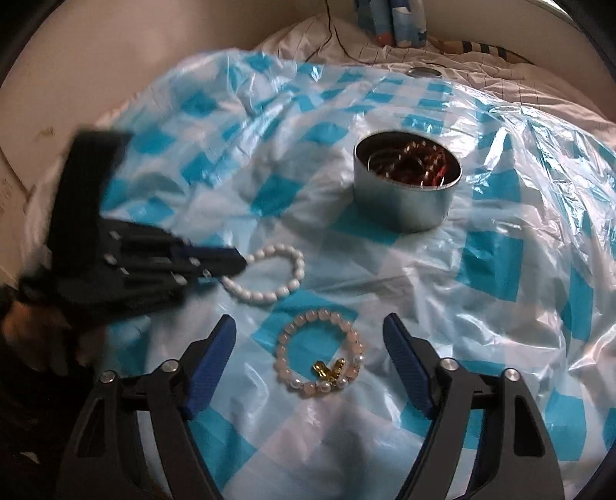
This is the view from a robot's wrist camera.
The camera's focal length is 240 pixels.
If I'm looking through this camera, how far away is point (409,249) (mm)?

~172 millimeters.

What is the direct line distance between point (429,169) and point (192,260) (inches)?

~8.2 inches.

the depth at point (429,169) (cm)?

~18.1 centimeters.

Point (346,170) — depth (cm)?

~23.6 centimeters.

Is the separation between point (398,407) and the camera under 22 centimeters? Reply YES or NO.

YES.

